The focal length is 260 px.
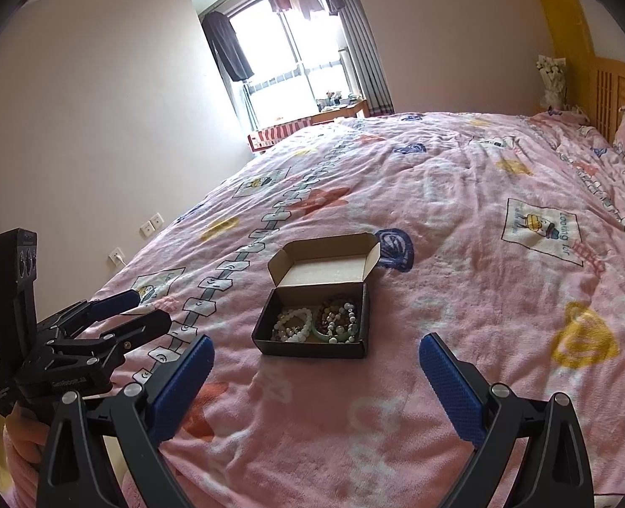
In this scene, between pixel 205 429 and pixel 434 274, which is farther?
pixel 434 274

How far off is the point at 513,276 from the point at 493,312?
0.08 m

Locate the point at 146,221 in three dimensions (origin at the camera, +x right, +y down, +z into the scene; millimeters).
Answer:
(-1148, -231, 1509)

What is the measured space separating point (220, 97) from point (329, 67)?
124.8cm

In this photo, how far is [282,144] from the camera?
132.5 centimetres

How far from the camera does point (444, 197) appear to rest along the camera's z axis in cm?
52.2

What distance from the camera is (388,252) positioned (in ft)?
1.45

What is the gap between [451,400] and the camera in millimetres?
78

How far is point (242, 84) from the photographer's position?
2.74 m

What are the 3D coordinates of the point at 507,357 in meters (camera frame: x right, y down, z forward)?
(0.238, 0.123, 0.229)

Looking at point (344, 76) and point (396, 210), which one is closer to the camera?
point (396, 210)

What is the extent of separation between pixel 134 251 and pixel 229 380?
155.5 centimetres

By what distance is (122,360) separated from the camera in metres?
0.12

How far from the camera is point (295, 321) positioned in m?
0.38

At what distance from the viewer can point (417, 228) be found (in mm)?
464

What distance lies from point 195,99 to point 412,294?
2.22m

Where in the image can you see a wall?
(80, 133)
